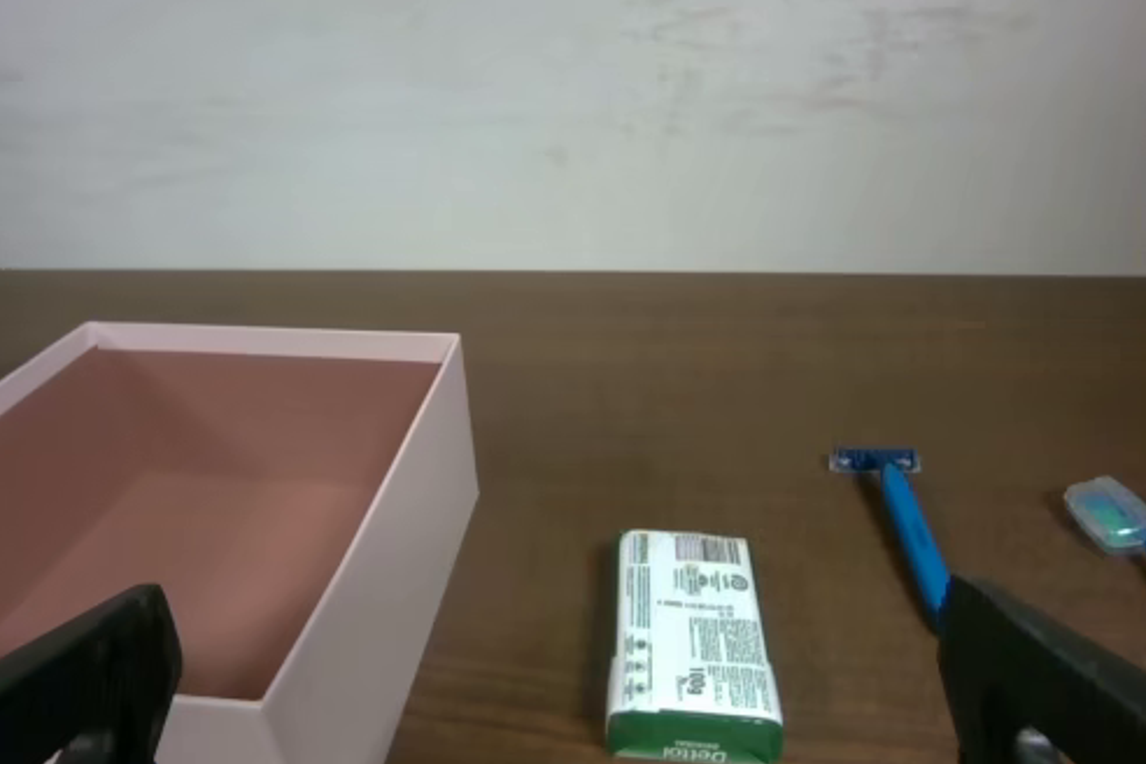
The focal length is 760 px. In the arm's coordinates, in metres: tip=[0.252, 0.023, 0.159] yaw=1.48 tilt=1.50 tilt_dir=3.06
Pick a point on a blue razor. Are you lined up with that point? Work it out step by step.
Blue razor: at (897, 513)
Spot straight below the gripper: below the picture
Gap right in the picture ≈ 0.154 m
Gap up in the picture ≈ 0.200 m
Picture right, in the arm's axes = (cos(yaw), sin(yaw)) = (cos(1.48), sin(1.48)) = (0.091, 0.996)
Picture up, in the arm's axes = (-sin(yaw), cos(yaw)) = (-0.996, 0.091)
Move = gap right · picture right + gap up · picture up = 0.154 · (0.091, 0.996) + 0.200 · (-0.996, 0.091) = (-0.185, 0.172) m
Target = tip + move = (0.252, 0.023) + (-0.185, 0.172) = (0.067, 0.195) m
Length of the move = √((-0.185)² + 0.172²) = 0.253 m
Lined up (within 0.02 m)? 0.253 ≥ 0.02, so no
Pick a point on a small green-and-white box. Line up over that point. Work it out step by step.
Small green-and-white box: at (692, 644)
Spot straight below the gripper: below the picture
Gap right in the picture ≈ 0.047 m
Gap up in the picture ≈ 0.117 m
Picture right, in the arm's axes = (cos(yaw), sin(yaw)) = (cos(1.48), sin(1.48)) = (0.091, 0.996)
Picture up, in the arm's axes = (-sin(yaw), cos(yaw)) = (-0.996, 0.091)
Move = gap right · picture right + gap up · picture up = 0.047 · (0.091, 0.996) + 0.117 · (-0.996, 0.091) = (-0.112, 0.057) m
Target = tip + move = (0.252, 0.023) + (-0.112, 0.057) = (0.140, 0.080) m
Length of the move = √((-0.112)² + 0.057²) = 0.126 m
Already lined up (within 0.02 m)? 0.126 ≥ 0.02, so no
